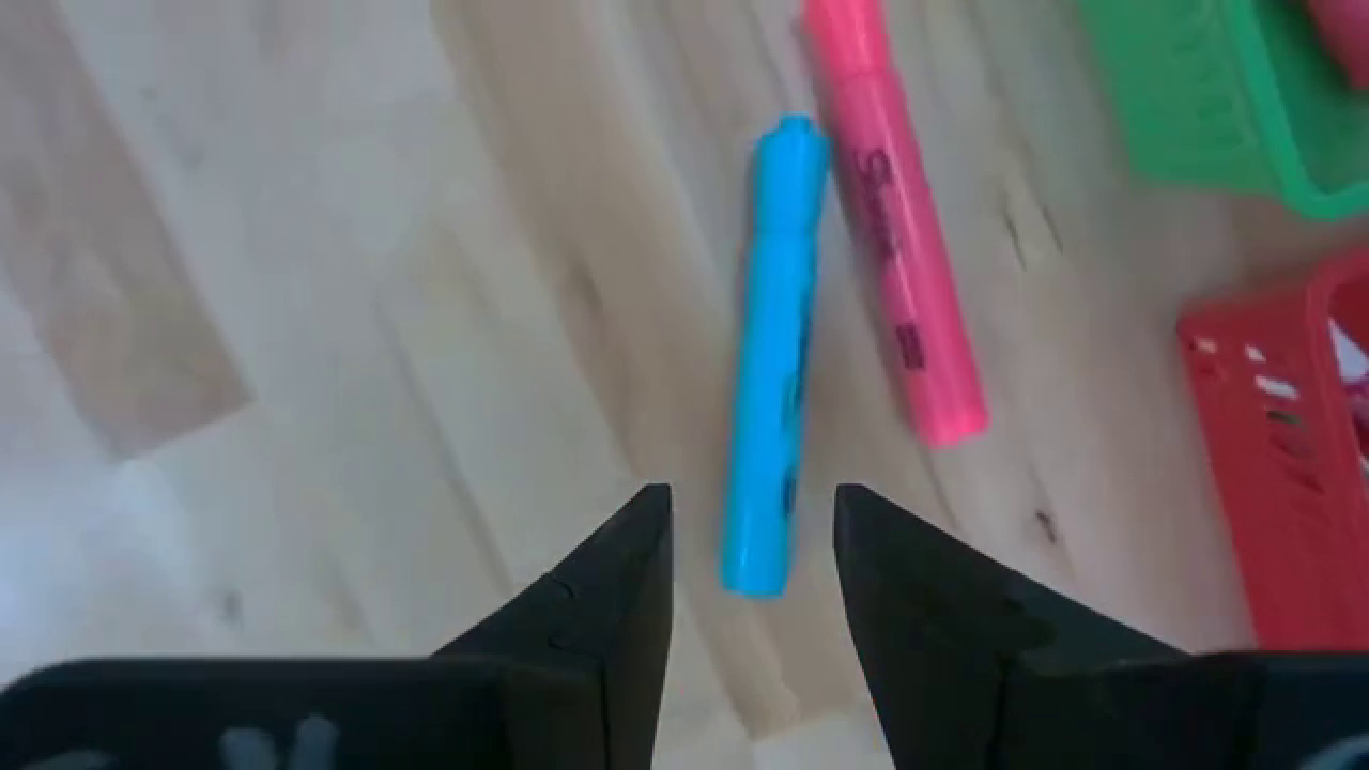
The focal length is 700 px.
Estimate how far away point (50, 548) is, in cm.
19.5
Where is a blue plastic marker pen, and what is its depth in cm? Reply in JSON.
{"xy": [792, 150], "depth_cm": 16.6}
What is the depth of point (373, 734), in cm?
3.7
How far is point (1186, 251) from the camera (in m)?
0.186
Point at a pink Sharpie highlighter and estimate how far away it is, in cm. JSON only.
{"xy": [925, 341], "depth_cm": 17.2}
